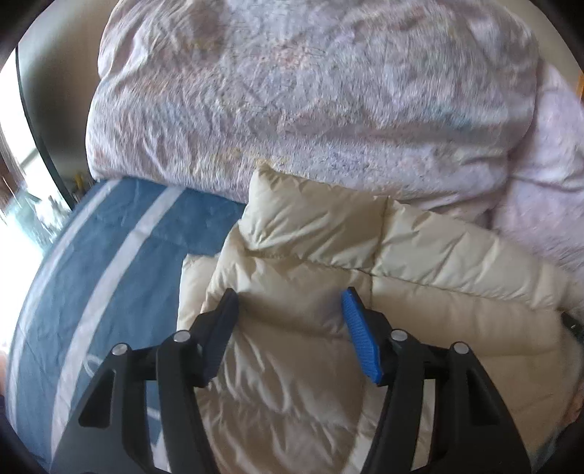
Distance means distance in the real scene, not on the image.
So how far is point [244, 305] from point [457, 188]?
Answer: 23.5 cm.
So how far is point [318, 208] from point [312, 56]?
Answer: 15.2 cm.
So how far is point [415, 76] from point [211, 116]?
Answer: 20.3 cm.
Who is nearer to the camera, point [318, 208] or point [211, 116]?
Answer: Point [318, 208].
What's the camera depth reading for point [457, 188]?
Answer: 18.9 cm.
